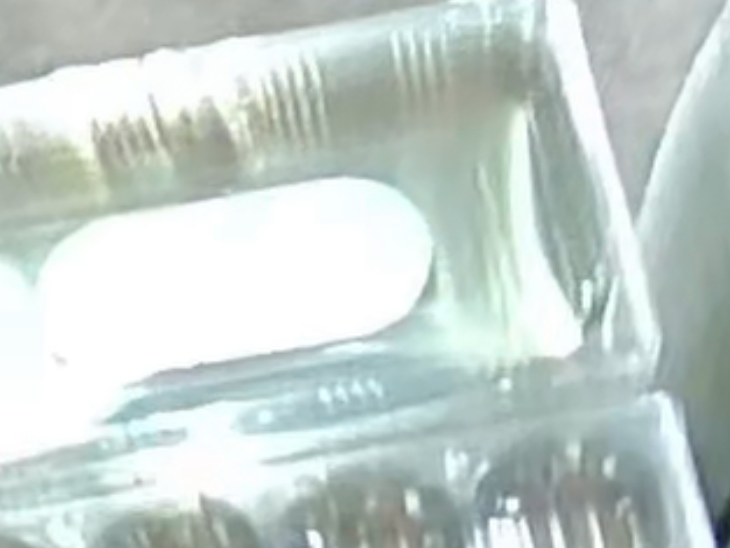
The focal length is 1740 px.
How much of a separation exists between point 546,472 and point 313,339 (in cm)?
9.2

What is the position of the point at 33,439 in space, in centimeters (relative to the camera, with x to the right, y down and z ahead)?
(-10.9, 5.4, 56.8)

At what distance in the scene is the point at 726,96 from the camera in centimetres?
62.4

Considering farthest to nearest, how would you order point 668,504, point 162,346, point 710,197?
point 710,197
point 162,346
point 668,504

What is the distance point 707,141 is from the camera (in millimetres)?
654

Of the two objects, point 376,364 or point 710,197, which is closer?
point 376,364

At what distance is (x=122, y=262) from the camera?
60.7cm

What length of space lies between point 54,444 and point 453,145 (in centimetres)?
17.2

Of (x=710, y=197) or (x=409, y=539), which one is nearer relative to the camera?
(x=409, y=539)

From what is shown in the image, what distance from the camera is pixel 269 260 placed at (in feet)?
1.991

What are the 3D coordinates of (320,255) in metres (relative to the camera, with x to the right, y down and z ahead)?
(-0.015, -0.006, 0.606)

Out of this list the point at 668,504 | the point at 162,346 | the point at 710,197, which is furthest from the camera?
the point at 710,197

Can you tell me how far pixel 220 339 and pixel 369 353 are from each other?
0.052 metres

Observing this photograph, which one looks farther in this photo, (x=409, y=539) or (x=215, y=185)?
(x=215, y=185)

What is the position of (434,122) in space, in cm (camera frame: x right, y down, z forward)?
(2.4, -5.3, 61.6)

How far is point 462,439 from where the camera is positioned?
555 mm

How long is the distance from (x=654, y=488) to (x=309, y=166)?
17.4 centimetres

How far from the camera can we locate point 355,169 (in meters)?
0.619

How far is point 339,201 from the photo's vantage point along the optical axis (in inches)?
24.17

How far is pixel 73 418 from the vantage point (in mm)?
573

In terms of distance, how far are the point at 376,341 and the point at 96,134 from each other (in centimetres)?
12.6

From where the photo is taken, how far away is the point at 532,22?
60.7 centimetres

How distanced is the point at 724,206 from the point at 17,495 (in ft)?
0.897
